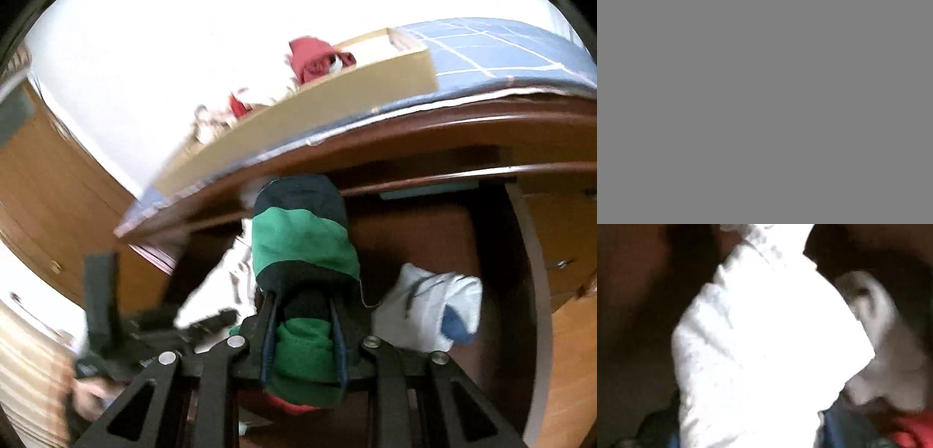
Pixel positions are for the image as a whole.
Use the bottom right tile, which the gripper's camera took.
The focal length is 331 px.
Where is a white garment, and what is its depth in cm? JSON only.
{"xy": [761, 375], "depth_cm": 9.1}
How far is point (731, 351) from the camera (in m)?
0.093
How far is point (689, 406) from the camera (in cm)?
8.9
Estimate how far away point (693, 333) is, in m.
0.100
